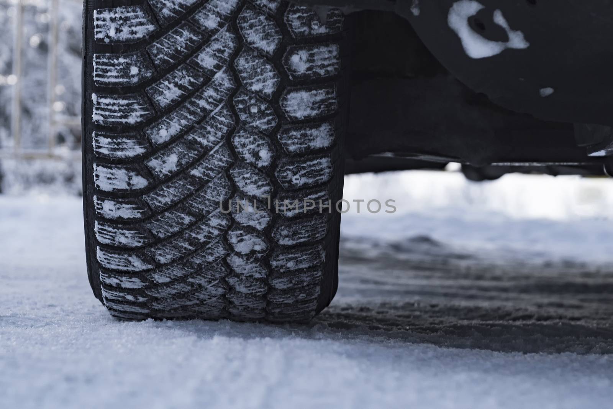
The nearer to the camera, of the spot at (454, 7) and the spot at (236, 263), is the spot at (454, 7).
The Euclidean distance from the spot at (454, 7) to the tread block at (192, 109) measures 220 mm.
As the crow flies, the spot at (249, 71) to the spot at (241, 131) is 49 mm.
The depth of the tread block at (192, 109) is 699 mm.
